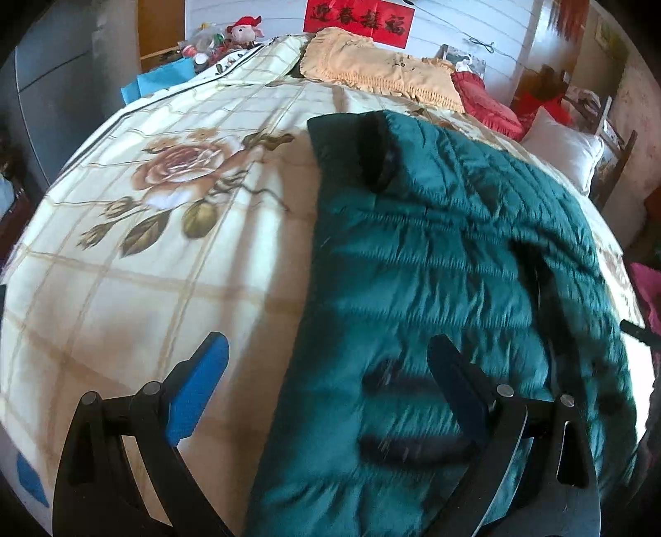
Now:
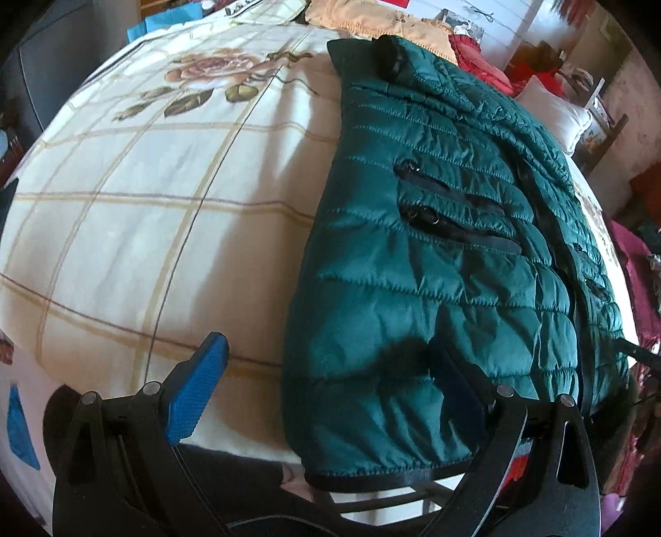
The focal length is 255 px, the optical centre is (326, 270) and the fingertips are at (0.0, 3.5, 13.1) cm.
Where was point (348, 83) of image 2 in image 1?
[325, 202]
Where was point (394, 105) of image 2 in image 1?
[382, 238]
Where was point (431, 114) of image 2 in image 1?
[433, 234]
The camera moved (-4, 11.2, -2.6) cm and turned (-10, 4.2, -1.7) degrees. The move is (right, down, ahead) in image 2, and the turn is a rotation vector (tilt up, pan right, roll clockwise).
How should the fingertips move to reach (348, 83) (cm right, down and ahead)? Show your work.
In image 1: (325, 202)
Lens distortion: too large to triangulate
Depth by eye ≈ 23.0 cm
Right of the camera ≈ 2.5 cm
Down from the camera ≈ -21.0 cm
From the fingertips = (right, down, depth) − fingertips = (2.5, -21.0, 23.0) − (0.0, 3.5, 13.1) = (2.5, -24.5, 9.9) cm
Between the fingers? no
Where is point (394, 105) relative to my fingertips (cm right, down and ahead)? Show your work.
In image 1: (382, 238)
Lens distortion: too large to triangulate
Depth by eye ≈ 21.5 cm
Right of the camera ≈ 7.0 cm
Down from the camera ≈ -16.9 cm
From the fingertips = (right, down, depth) − fingertips = (7.0, -16.9, 21.5) − (0.0, 3.5, 13.1) = (7.0, -20.4, 8.4) cm
Between the fingers? no
